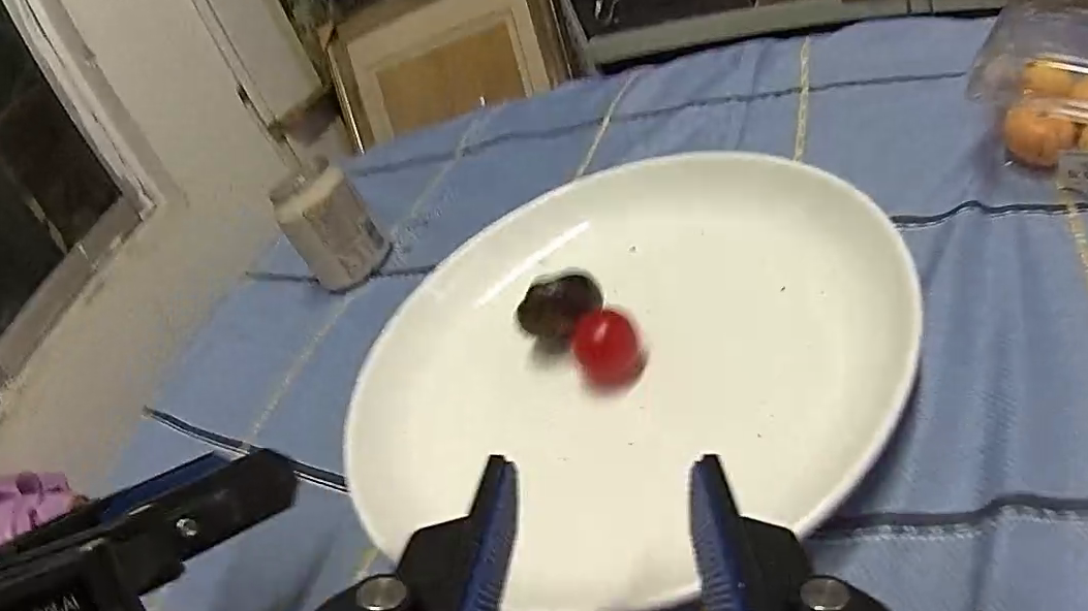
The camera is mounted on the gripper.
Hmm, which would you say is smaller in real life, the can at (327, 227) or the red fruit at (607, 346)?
red fruit
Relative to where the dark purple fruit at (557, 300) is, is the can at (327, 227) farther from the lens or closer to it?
farther
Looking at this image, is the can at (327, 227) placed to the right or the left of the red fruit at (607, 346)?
left
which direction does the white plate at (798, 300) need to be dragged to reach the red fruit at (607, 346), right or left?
left
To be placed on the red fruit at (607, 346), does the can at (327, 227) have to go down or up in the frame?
down
